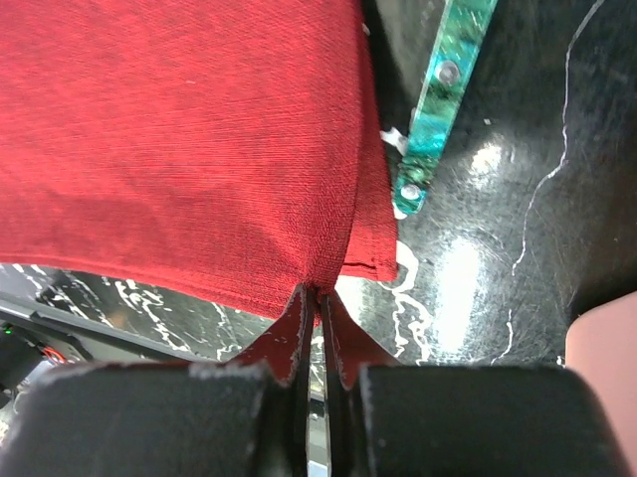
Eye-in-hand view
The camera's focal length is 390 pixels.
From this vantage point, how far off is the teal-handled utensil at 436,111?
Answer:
Somewhere near 0.124 m.
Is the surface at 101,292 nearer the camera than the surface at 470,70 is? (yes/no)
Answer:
No
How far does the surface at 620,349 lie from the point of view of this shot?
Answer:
Looks like 0.134 m.
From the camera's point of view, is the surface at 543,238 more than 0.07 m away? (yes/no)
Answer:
Yes
